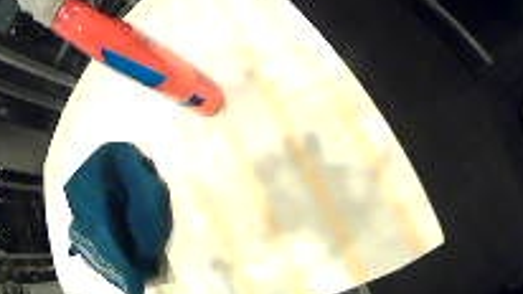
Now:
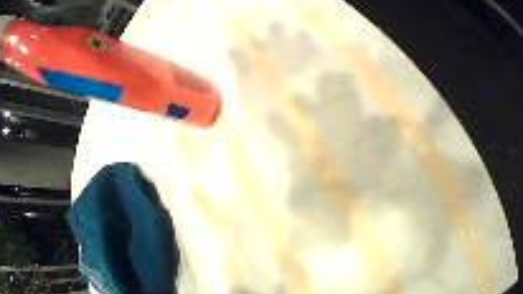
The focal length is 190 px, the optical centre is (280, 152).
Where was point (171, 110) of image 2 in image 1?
[192, 99]
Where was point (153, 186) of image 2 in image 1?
[153, 165]
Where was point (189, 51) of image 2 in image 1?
[196, 52]
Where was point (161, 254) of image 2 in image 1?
[157, 226]
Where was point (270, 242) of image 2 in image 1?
[257, 208]
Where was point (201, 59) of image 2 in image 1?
[208, 61]
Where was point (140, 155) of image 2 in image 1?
[142, 136]
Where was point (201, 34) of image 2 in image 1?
[209, 39]
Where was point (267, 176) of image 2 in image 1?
[259, 158]
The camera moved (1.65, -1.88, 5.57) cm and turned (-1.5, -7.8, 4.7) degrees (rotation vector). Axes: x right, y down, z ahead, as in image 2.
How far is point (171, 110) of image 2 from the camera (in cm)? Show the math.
In image 1: (192, 99)
Lens distortion: too large to triangulate
Depth: about 14.4 cm
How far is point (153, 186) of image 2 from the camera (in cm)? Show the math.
In image 1: (153, 165)
Lens distortion: too large to triangulate
Depth: about 24.2 cm
